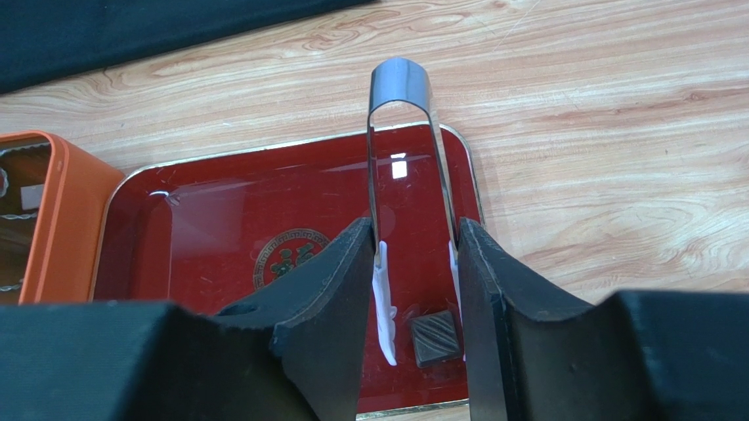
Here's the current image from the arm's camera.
Input: If the camera pans right, does the red tray at <220, 220> leave the frame earlier or later than whatever is at the centre right now? Answer in JSON.
Output: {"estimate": "earlier"}
Input: After spinning the image a full circle, would the orange box at <80, 179> lie right or left of centre? Answer in JSON.
Output: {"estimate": "left"}
